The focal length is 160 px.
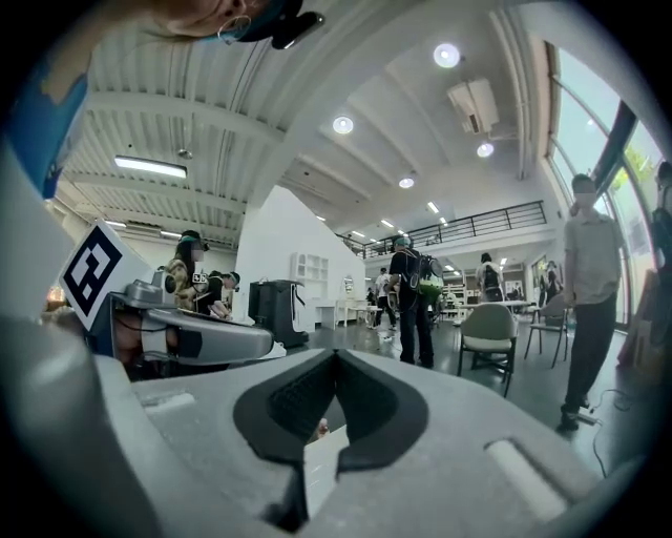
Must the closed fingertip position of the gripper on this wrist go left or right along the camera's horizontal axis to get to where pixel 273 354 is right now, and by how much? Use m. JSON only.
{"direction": "left", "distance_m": 0.404}

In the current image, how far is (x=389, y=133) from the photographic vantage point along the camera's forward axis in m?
4.171

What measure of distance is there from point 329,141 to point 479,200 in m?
5.821

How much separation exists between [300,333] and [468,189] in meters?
7.213

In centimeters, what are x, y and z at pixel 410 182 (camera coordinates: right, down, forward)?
(258.2, -315.1, 498.0)

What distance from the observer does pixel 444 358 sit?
1.747m

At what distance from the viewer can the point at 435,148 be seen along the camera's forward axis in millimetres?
4407

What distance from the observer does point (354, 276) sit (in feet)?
17.404

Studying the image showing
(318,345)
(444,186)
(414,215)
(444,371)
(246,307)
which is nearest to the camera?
(444,371)

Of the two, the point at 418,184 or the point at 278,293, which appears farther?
the point at 418,184

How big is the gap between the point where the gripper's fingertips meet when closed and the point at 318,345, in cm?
274.9

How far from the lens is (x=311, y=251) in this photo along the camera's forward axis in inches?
165.52

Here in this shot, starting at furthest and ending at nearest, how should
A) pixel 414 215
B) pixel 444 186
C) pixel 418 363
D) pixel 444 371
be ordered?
1. pixel 414 215
2. pixel 444 186
3. pixel 418 363
4. pixel 444 371

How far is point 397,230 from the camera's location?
27.272ft

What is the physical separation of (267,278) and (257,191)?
1443 mm

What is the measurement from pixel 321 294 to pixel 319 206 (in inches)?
232.34

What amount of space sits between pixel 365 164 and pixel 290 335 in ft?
21.440

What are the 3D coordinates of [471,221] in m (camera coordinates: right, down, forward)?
(4.750, -1.730, 4.498)

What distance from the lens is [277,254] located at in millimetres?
3511

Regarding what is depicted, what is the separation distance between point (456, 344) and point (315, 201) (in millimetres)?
8191

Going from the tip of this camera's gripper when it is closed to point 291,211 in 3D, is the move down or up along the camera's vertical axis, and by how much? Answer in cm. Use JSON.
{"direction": "up", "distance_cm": 157.7}

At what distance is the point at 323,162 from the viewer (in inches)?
223.22

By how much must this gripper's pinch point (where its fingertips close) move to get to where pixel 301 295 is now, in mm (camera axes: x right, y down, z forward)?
(-597, 379, 2463)

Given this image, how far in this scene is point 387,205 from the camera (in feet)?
23.438

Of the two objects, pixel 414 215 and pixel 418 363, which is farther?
pixel 414 215

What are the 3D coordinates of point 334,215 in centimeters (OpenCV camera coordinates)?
(-22.9, -324.2, 921.1)

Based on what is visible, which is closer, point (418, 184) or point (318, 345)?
point (318, 345)
